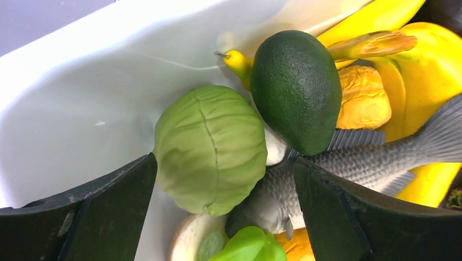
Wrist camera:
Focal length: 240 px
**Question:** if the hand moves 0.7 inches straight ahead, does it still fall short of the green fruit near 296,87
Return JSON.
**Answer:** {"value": true}

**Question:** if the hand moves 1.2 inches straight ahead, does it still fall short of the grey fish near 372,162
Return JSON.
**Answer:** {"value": false}

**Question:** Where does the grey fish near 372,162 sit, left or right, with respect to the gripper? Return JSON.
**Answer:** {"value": "right"}

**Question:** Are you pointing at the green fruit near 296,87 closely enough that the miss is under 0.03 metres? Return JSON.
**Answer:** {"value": false}

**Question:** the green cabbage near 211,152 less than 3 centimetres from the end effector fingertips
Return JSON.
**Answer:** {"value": true}

